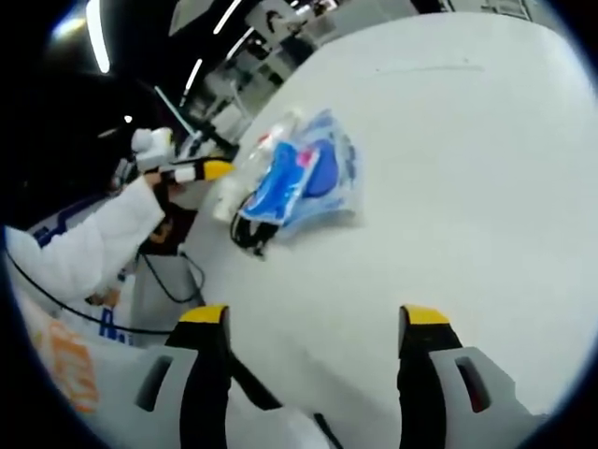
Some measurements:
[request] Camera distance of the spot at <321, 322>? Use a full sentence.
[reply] The distance between the lens and the spot at <321, 322> is 18.2 cm.
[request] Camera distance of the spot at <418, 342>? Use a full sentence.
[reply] The distance between the lens and the spot at <418, 342> is 6.2 cm.
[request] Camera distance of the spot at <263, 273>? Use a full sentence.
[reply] The distance between the lens and the spot at <263, 273> is 26.8 cm.
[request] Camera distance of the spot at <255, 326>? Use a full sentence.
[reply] The distance between the lens and the spot at <255, 326> is 23.3 cm.
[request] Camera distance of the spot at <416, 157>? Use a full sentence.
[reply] The distance between the lens and the spot at <416, 157> is 19.2 cm.
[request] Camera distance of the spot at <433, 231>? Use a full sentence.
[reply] The distance between the lens and the spot at <433, 231> is 15.2 cm.
